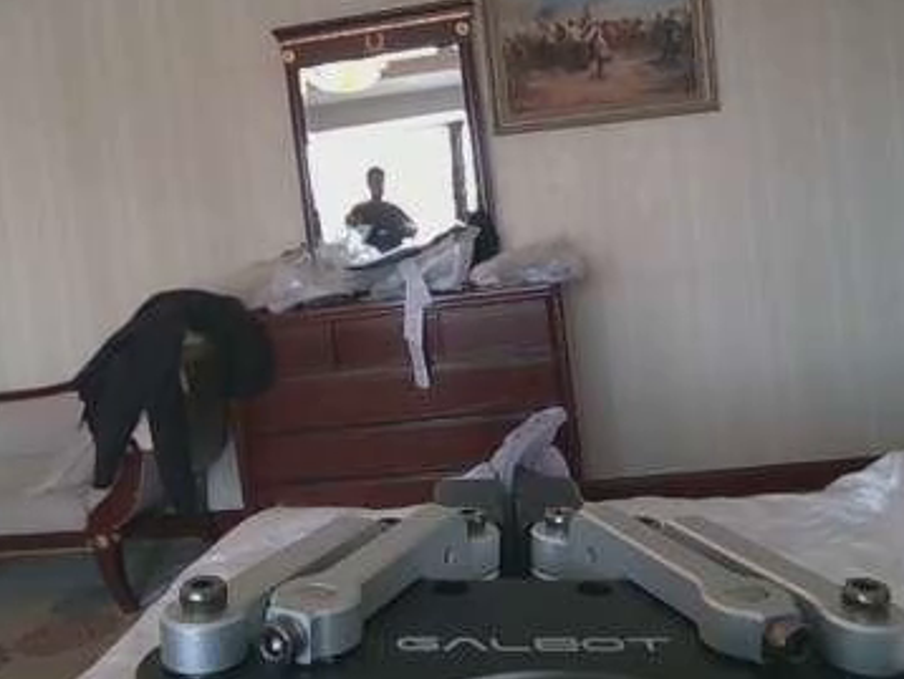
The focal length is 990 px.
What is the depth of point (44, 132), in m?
3.950
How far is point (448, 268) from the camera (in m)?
3.293
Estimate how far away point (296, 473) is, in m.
3.375
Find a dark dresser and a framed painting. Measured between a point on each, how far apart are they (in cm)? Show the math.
Dark dresser: at (347, 430), depth ~ 333.3 cm
Framed painting: at (594, 34), depth ~ 358.3 cm
Gap across the image ~ 164.5 cm
Depth gap = 358.3 - 333.3 = 25.0 cm
Distance = sqrt(gap across the image**2 + depth gap**2) = sqrt(164.5**2 + 25.0**2) = 166.4 cm
